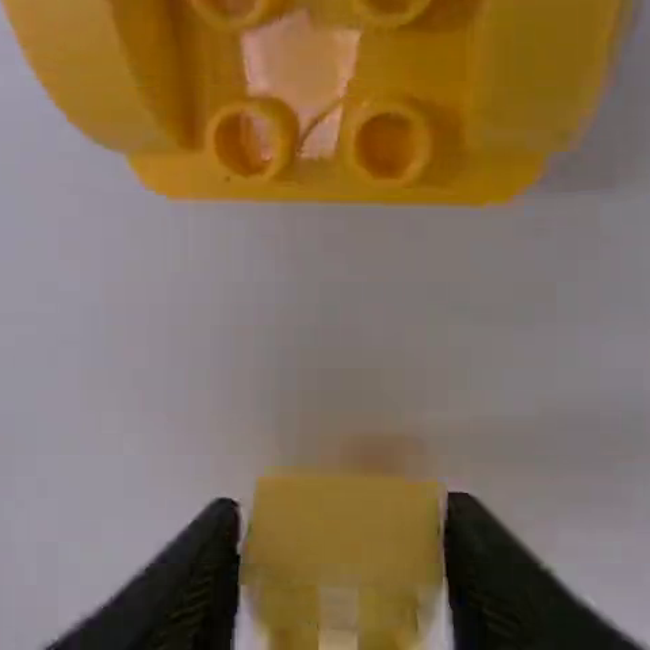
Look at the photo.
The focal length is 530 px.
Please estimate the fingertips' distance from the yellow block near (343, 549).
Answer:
~0.4 in.
